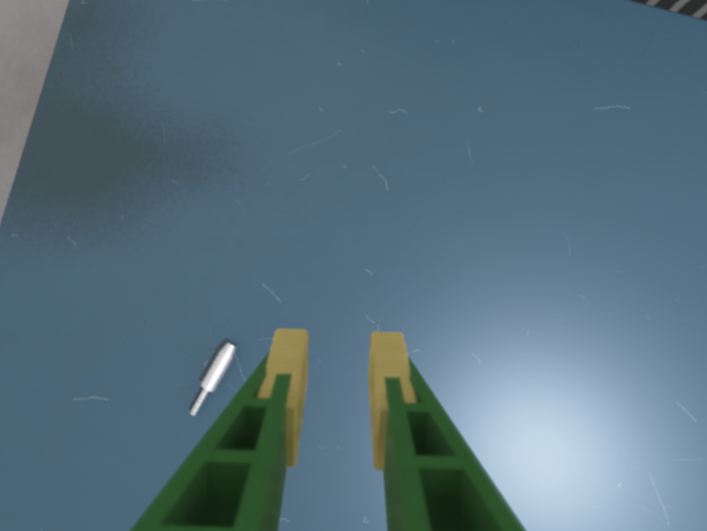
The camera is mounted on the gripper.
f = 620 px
Operator: Work out how far the spot at column 147, row 106 is from the camera's viewpoint. (Unit: metres) No need to be exact.
Robot: 0.38 m
Operator: What's the camera depth reading for the spot at column 528, row 180? (Unit: metres) No need to be exact.
Robot: 0.37 m
Operator: 0.2 m: is the spot at column 361, row 58 farther than that from the camera? (Y/N)
Robot: Y
Operator: How far away does the plug located at column 215, row 373 sit from the point where this was shot? (Unit: metres) No need to be exact.
Robot: 0.36 m
